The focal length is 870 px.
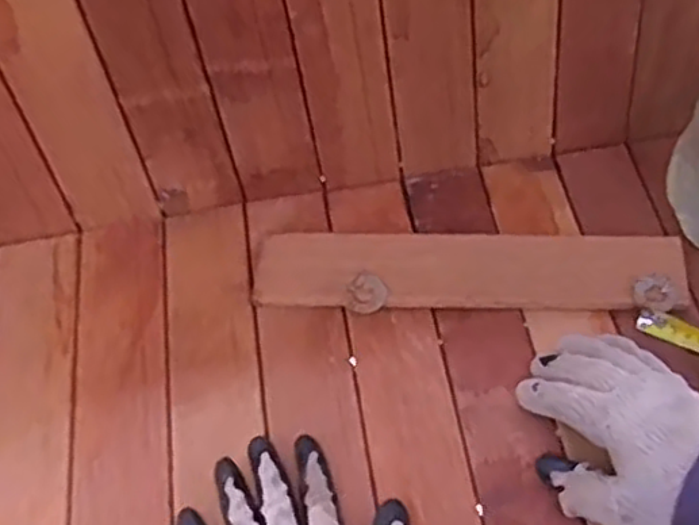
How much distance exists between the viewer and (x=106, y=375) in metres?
0.663

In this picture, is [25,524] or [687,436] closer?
[687,436]

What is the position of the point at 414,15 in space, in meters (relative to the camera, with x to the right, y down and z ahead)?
(0.049, -0.181, 0.636)

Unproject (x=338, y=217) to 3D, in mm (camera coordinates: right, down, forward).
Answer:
(-7, -37, 727)

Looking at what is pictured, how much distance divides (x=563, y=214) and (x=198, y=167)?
0.297 m

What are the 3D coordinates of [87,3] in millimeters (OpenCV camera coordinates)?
(-172, -172, 609)

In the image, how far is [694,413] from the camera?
536 mm

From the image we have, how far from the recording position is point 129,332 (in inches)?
26.85

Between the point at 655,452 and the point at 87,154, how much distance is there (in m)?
0.473

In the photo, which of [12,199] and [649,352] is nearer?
[649,352]

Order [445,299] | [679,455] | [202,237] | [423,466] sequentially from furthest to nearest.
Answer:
[202,237] > [445,299] > [423,466] > [679,455]

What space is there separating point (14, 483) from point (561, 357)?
386mm

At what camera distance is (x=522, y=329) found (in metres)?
0.646

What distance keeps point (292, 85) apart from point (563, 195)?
0.235 m

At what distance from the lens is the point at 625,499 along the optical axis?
52.4 cm

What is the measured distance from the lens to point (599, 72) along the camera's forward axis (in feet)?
2.240

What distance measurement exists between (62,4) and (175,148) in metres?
0.137

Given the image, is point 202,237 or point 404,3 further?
point 202,237

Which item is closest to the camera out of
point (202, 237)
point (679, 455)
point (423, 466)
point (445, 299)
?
point (679, 455)

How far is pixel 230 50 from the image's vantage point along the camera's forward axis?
0.643 meters

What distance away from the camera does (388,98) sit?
2.249 ft

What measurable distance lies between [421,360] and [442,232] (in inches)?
4.78

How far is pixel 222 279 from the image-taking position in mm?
697
